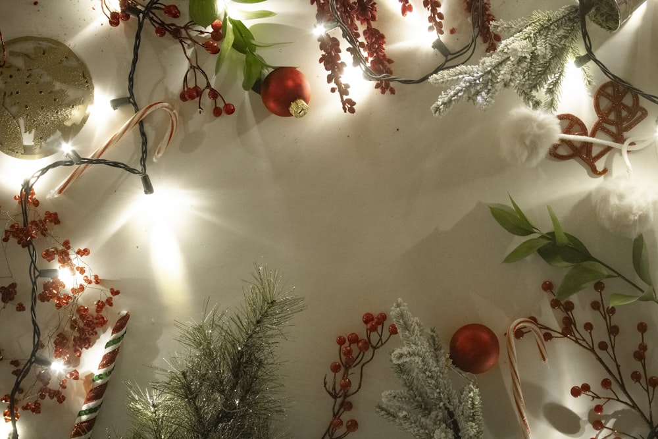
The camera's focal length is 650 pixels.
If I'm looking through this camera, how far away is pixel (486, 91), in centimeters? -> It's about 65.3 cm away.
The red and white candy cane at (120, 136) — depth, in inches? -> I'd estimate 31.7 in.
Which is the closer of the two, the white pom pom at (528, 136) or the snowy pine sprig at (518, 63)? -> I'd say the snowy pine sprig.
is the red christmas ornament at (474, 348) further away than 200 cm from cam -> Nope
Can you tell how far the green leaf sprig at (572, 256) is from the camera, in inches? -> Approximately 31.2 in.
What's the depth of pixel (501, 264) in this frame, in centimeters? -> Roughly 81.4 cm from the viewpoint.
